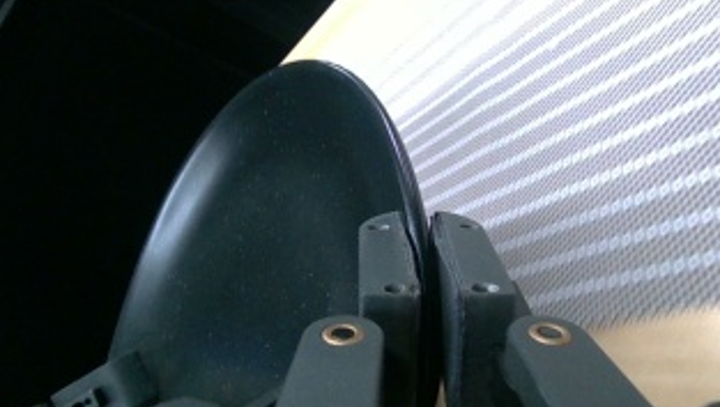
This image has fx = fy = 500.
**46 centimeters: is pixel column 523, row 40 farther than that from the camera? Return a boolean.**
False

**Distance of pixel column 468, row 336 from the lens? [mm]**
77 millimeters.

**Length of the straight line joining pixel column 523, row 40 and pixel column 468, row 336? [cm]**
19.7 centimeters.

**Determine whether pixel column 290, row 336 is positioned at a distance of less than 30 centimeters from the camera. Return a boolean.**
True

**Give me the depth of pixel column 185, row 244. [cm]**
25.3 centimeters.

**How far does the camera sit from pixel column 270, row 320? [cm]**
19.6 centimeters.

